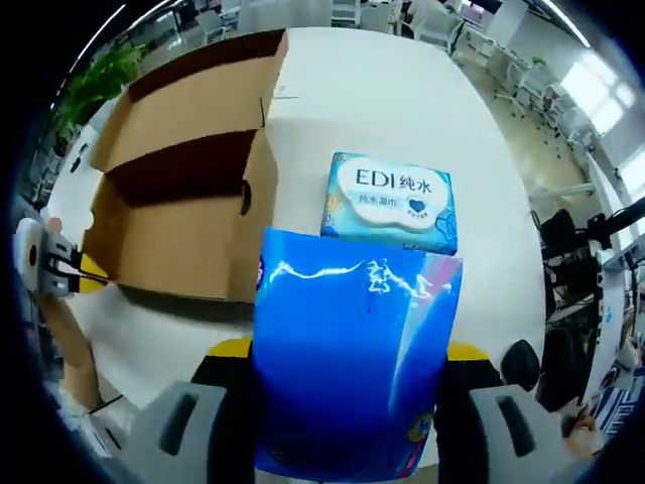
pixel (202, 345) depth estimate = 11.8 cm
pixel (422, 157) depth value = 18.1 cm
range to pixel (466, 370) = 6.8 cm
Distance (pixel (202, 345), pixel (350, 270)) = 12.9 cm
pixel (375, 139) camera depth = 18.1 cm
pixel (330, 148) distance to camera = 17.4 cm
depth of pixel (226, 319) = 12.8 cm
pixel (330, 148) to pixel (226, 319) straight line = 16.2 cm
